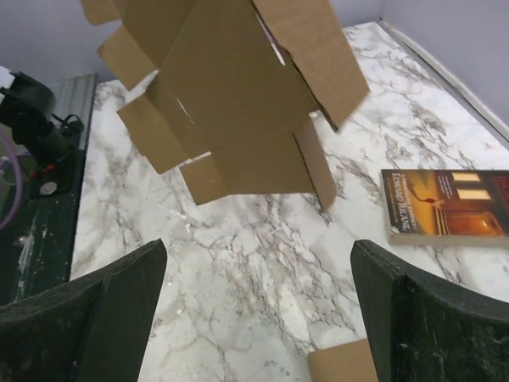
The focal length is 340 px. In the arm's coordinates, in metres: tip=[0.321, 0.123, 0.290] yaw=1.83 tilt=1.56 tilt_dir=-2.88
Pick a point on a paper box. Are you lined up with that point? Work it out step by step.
Paper box: pixel (343, 373)
Going straight down, the gripper lands at: (285, 379)
Offset right in the image ≈ 0.061 m
Offset up in the image ≈ -0.003 m
Image right, in the arm's axes = (cos(yaw), sin(yaw)) = (cos(1.83), sin(1.83)) = (-0.256, 0.967)
Image up, in the arm's axes = (-sin(yaw), cos(yaw)) = (-0.967, -0.256)
Move = offset right × image right + offset up × image up = 0.061 × (-0.256, 0.967) + (-0.003) × (-0.967, -0.256) = (-0.013, 0.060) m
Target = tip + move = (0.321, 0.123) + (-0.013, 0.060) = (0.308, 0.183) m
Length of the move = √((-0.013)² + 0.060²) = 0.061 m
Lined up (within 0.02 m)? 0.061 ≥ 0.02, so no
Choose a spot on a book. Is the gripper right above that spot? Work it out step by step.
Book: pixel (434, 207)
Going straight down, the gripper lands at: (285, 379)
Offset right in the image ≈ 0.217 m
Offset up in the image ≈ 0.203 m
Image right, in the arm's axes = (cos(yaw), sin(yaw)) = (cos(1.83), sin(1.83)) = (-0.256, 0.967)
Image up, in the arm's axes = (-sin(yaw), cos(yaw)) = (-0.967, -0.256)
Move = offset right × image right + offset up × image up = 0.217 × (-0.256, 0.967) + 0.203 × (-0.967, -0.256) = (-0.252, 0.158) m
Target = tip + move = (0.321, 0.123) + (-0.252, 0.158) = (0.069, 0.281) m
Length of the move = √((-0.252)² + 0.158²) = 0.297 m
Lined up (within 0.02 m)? 0.297 ≥ 0.02, so no
